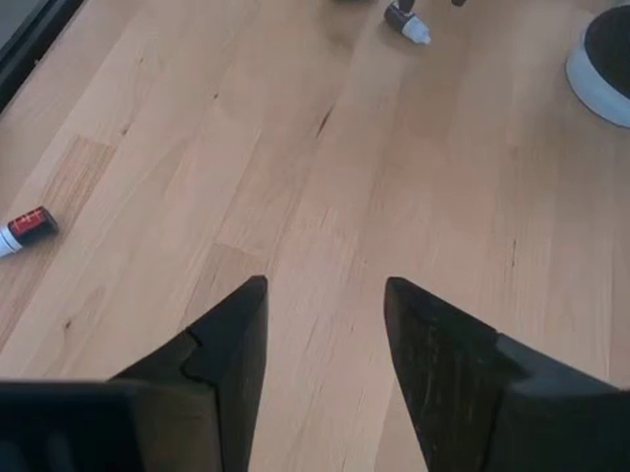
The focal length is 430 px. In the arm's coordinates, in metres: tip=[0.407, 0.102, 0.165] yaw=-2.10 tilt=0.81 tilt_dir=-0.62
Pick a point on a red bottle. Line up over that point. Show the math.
Red bottle: pixel (19, 230)
Going straight down, the gripper lands at: (274, 385)
Gap right in the image ≈ -0.160 m
Gap up in the image ≈ 0.085 m
Image right, in the arm's axes = (cos(yaw), sin(yaw)) = (cos(-2.10), sin(-2.10)) = (-0.505, -0.863)
Image up, in the arm's axes = (-sin(yaw), cos(yaw)) = (0.863, -0.505)
Move = gap right · image right + gap up · image up = -0.160 · (-0.505, -0.863) + 0.085 · (0.863, -0.505) = (0.154, 0.095) m
New position = tip + move = (0.407, 0.102) + (0.154, 0.095) = (0.561, 0.197) m
Length of the move = √(0.154² + 0.095²) = 0.181 m
Lined up already (within 0.02 m)? 0.181 ≥ 0.02, so no
